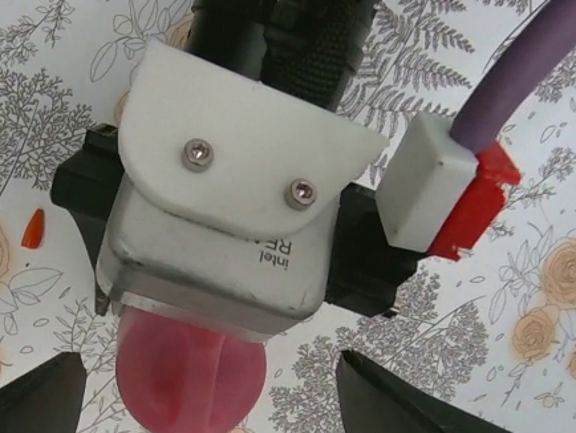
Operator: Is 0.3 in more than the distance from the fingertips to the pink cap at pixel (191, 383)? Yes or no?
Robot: No
